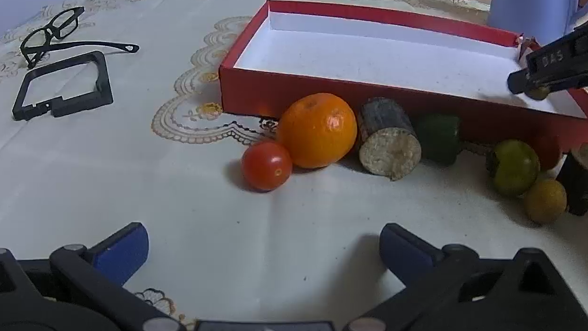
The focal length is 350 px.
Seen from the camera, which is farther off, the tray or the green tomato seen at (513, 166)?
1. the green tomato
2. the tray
2
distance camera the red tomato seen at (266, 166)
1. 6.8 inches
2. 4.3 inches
1
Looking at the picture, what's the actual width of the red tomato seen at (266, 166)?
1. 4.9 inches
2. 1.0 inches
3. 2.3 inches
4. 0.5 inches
2
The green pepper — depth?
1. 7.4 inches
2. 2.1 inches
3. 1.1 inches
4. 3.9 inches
1
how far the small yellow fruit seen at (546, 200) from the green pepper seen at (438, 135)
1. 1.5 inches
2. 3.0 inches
2
